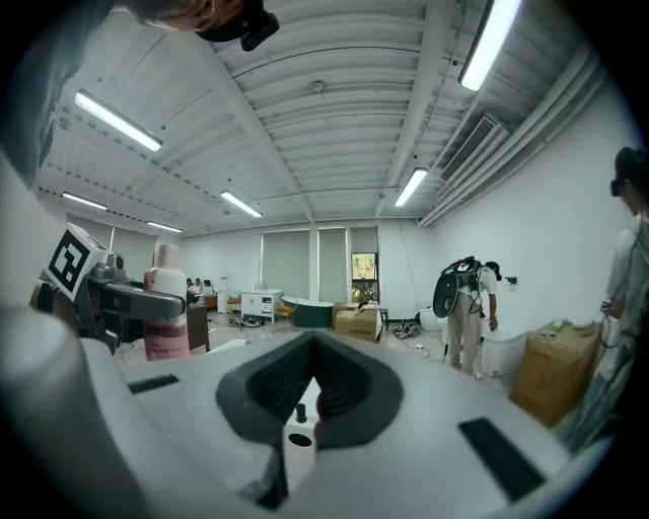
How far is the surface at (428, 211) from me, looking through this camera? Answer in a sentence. It's roughly 10.7 feet from the lens.
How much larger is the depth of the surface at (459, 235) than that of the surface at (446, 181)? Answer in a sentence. The surface at (459, 235) is 2.1 feet farther back.
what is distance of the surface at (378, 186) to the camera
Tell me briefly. 8.5 feet, roughly.
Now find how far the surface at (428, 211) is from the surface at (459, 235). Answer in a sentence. It comes to 3.5 feet.
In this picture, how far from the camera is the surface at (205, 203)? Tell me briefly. Depth: 8.5 feet.
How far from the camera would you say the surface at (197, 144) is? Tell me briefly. 4.5 feet, roughly.
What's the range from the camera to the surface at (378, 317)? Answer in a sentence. The depth is 7.8 feet.
